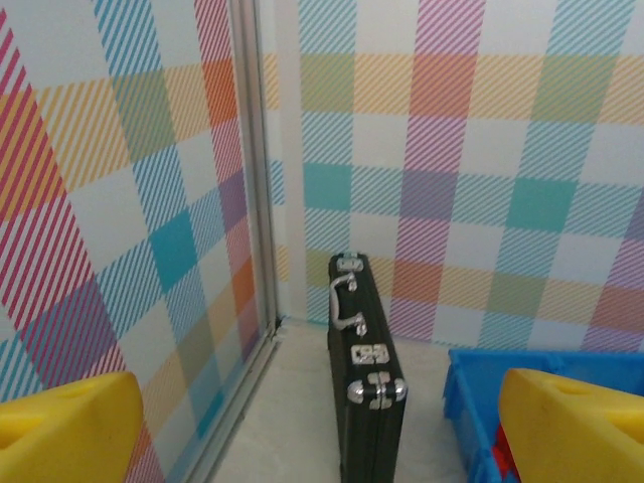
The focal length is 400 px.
Along where the gripper points, the separation between its tips and the black case located at <360, 382> is 24.5 centimeters.
To center on the black case located at <360, 382>, the arm must translate right.
